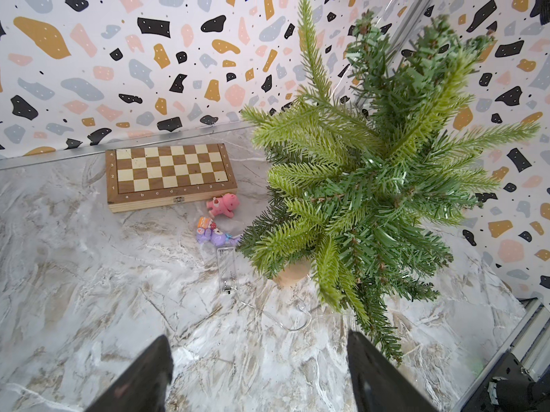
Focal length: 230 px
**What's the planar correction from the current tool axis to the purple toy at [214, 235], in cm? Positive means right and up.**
-8.8, -13.8

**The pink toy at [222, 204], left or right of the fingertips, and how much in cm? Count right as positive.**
-7.9

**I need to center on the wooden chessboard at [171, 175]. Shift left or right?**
left

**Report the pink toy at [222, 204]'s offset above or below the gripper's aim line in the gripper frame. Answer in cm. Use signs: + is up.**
-10.6

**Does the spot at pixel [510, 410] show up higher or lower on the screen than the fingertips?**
lower

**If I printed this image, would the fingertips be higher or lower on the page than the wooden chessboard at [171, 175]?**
lower

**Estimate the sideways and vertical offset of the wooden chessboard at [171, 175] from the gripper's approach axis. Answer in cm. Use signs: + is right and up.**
-18.0, -5.5

